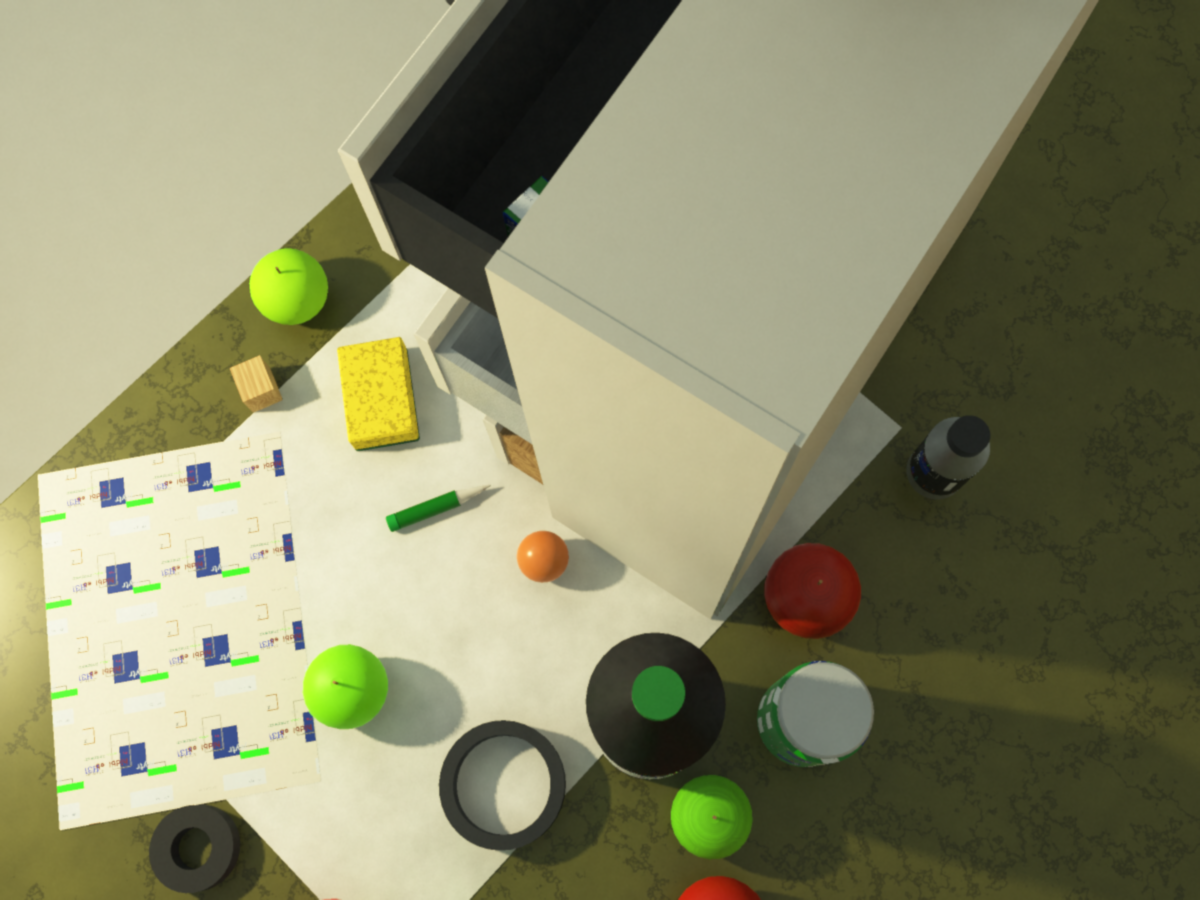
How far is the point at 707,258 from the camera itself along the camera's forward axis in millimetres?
557

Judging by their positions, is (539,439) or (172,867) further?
(172,867)

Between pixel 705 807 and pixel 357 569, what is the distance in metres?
0.346

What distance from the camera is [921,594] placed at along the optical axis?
1.034m

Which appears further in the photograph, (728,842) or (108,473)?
(108,473)

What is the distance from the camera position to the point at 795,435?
53.4cm

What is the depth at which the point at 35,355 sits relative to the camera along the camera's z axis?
2046mm

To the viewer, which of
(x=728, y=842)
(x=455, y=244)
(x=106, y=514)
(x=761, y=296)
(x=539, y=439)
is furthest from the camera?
(x=106, y=514)

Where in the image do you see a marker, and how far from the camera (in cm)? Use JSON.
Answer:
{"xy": [431, 507], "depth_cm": 104.7}

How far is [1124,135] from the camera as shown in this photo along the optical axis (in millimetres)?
1142

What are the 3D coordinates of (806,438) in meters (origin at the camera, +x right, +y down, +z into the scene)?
(0.088, -0.005, 0.534)

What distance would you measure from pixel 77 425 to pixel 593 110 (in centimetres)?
155.0

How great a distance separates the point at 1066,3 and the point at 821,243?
6.72 inches

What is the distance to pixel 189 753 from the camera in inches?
39.81

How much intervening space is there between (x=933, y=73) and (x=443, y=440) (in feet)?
1.966

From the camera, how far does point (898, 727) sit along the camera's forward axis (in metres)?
1.006

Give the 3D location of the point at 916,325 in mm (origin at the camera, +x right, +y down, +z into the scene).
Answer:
(277, -109, 1097)

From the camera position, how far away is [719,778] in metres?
0.960
